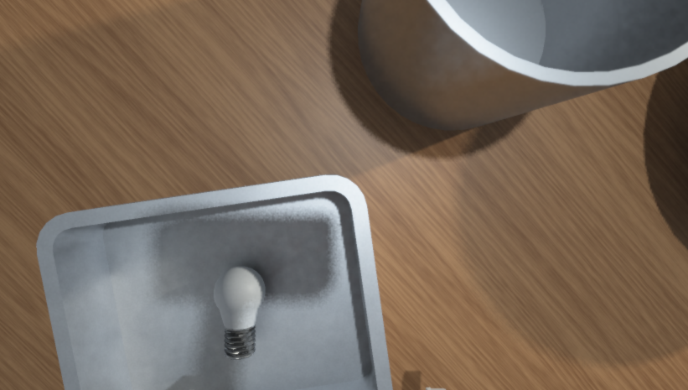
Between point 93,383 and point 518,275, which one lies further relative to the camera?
point 518,275

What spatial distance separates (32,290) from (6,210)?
40 millimetres

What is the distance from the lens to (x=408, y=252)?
19.3 cm

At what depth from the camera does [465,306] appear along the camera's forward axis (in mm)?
195

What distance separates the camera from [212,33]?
18.3 cm

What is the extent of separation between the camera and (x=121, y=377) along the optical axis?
18.3cm

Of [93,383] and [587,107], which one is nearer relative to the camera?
[93,383]

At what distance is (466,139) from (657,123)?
0.312 ft

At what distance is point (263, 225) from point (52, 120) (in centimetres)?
11.0

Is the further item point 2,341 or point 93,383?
point 2,341

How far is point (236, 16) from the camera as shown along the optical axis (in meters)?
0.18

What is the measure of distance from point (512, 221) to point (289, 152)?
0.12 m

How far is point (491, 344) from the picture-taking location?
0.20 m

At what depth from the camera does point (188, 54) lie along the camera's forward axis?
18.3cm

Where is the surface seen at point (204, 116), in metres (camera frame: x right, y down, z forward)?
(-0.066, -0.037, 0.185)

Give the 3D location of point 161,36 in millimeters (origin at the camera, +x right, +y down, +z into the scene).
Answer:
(-85, -74, 182)

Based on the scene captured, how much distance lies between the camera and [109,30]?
0.18 metres

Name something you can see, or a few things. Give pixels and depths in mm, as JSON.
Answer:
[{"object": "tray", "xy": [168, 313], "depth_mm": 188}, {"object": "bulb", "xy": [239, 309], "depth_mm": 167}]
